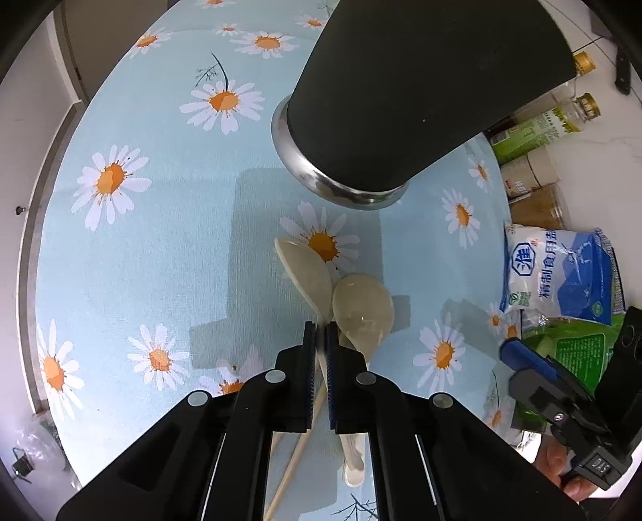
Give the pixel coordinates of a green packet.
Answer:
(570, 349)

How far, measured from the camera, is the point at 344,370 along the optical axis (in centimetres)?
8.7

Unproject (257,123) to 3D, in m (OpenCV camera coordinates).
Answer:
(-0.046, -0.102, 0.150)

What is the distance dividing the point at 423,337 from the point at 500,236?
17.7 cm

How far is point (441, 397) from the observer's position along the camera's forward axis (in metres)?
0.066

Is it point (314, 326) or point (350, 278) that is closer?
point (314, 326)

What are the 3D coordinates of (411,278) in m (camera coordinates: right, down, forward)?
(0.065, 0.008, 0.175)

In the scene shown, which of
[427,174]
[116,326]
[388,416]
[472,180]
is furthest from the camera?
[472,180]

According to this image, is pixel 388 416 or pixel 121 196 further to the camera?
pixel 121 196

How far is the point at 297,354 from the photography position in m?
0.097

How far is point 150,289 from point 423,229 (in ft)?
0.642

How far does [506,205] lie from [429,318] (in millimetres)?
215

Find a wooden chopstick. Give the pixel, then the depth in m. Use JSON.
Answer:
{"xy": [299, 453], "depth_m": 0.124}

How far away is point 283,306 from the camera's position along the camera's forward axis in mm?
139

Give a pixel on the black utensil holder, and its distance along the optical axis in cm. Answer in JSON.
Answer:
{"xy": [405, 91], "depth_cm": 7.8}

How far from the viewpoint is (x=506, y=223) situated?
0.813 ft

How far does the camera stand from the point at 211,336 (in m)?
0.121

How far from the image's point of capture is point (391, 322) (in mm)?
153

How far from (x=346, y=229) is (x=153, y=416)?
0.170m

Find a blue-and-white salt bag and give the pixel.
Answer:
[562,272]

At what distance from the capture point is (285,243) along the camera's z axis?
5.28 inches
